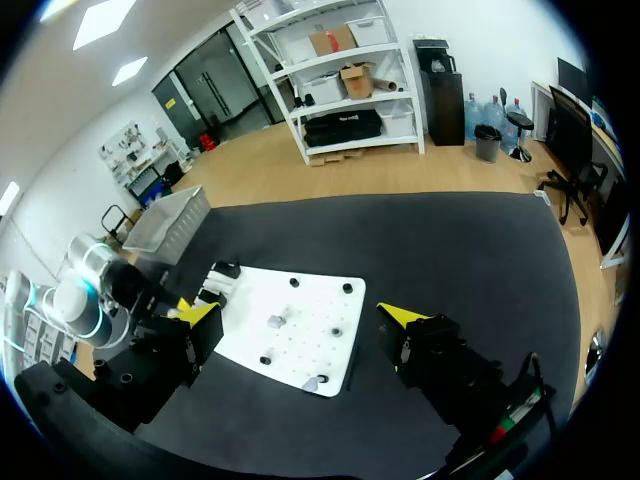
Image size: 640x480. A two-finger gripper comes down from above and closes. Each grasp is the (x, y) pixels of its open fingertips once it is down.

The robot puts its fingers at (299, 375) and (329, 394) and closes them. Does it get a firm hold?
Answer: Yes

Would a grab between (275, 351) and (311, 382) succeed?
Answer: No

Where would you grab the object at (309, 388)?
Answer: [[303, 374], [328, 393]]

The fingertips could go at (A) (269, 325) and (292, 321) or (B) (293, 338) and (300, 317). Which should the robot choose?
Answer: A

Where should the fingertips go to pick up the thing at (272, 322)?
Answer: [[274, 335], [286, 314]]

